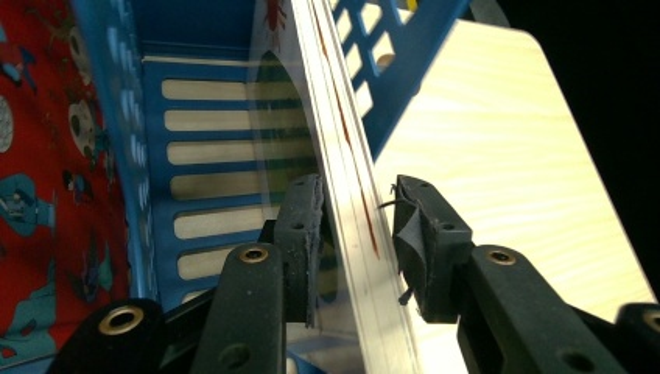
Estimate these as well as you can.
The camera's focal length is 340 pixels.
1. How far apart are the thin white book seen at (343, 156) and the spot at pixel (464, 153) in real space, point to point? A rough figure will do.
Just about 245mm.
2. The spot at pixel (316, 97) and the spot at pixel (456, 108): which one is nearer to the camera?
The spot at pixel (316, 97) is in front.
3. what depth is the spot at pixel (70, 137) at
A rough figure will do.
Around 138mm.
4. what depth is the spot at pixel (109, 148) at
A rough figure will do.
180mm.
5. At what distance from the camera does the thin white book seen at (343, 156) appear? A rough figure will do.
Approximately 107mm.
6. Could you figure out which of the spot at pixel (464, 153) and the spot at pixel (338, 142) is farther away?
It's the spot at pixel (464, 153).
7. Please tell me the depth of the spot at pixel (389, 127) as seen from the camera. A rough figure will do.
Somewhere near 116mm.
